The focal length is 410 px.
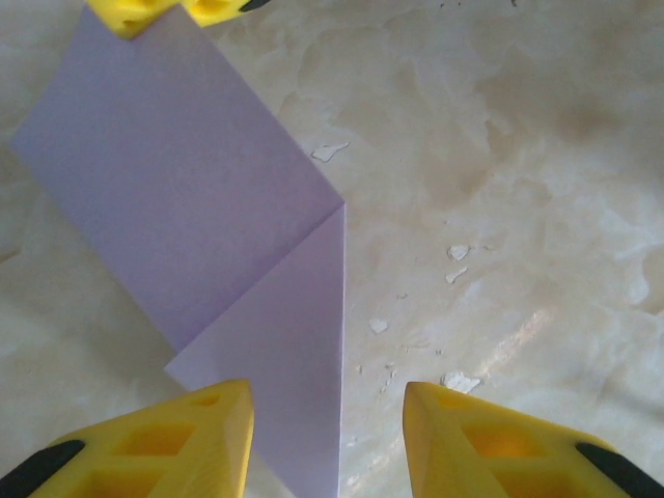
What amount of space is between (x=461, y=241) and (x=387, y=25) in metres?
0.103

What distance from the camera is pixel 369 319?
174 mm

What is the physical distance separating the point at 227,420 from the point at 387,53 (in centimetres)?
16.9

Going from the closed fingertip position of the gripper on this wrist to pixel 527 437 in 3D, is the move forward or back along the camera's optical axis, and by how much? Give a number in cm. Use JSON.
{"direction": "back", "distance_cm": 2.6}

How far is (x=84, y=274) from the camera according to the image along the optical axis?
170 millimetres

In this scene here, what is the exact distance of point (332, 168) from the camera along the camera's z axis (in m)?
0.178

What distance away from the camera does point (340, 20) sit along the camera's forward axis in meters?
0.183

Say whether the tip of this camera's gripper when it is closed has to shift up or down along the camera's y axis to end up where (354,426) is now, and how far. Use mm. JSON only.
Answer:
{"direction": "down", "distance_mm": 39}

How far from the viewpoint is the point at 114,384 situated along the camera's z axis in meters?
0.168

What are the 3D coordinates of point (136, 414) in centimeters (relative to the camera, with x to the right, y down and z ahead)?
(-3.4, 2.9, 7.4)

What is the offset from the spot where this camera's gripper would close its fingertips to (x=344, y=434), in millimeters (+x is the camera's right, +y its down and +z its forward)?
(7, 42, 77)

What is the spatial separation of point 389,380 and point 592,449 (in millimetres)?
113

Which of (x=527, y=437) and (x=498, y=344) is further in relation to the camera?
(x=498, y=344)

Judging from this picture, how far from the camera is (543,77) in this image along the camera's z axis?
7.31 inches

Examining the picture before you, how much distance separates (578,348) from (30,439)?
0.234 meters

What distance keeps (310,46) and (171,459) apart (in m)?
0.174

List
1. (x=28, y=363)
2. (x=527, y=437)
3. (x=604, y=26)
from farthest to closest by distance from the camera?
(x=604, y=26) → (x=28, y=363) → (x=527, y=437)

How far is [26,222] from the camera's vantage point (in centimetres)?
17.1

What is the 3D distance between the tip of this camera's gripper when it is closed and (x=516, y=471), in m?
0.044

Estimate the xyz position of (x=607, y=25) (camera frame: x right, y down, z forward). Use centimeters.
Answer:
(13.2, -10.6, 18.9)

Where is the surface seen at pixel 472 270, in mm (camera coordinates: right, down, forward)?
(64, 8, 177)

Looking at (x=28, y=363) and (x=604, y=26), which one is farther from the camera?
(x=604, y=26)

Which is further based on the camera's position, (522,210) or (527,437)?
(522,210)

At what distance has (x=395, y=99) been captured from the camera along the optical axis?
18.2 centimetres

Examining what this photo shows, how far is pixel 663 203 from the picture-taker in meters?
0.183

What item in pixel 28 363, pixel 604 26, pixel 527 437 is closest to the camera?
pixel 527 437
